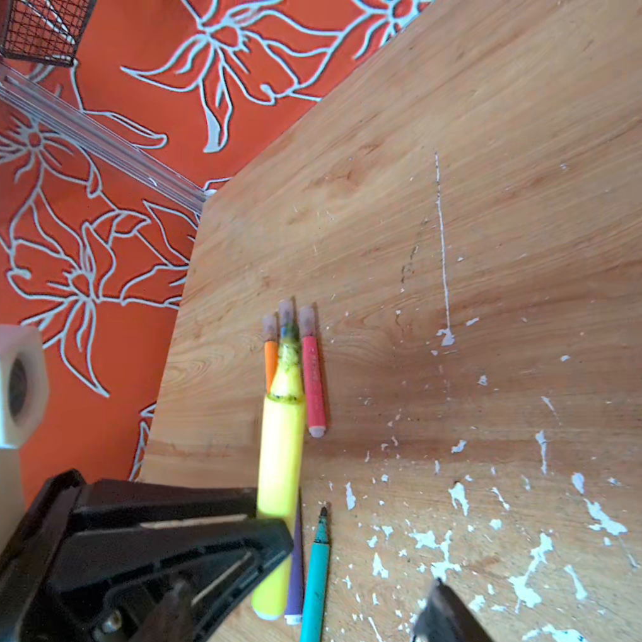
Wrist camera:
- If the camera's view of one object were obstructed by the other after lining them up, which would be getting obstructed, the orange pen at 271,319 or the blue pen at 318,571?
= the orange pen
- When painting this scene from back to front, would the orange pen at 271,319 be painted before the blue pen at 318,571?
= yes
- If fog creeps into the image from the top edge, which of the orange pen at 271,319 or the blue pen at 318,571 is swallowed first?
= the orange pen
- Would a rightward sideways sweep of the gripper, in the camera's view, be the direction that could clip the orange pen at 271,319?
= no
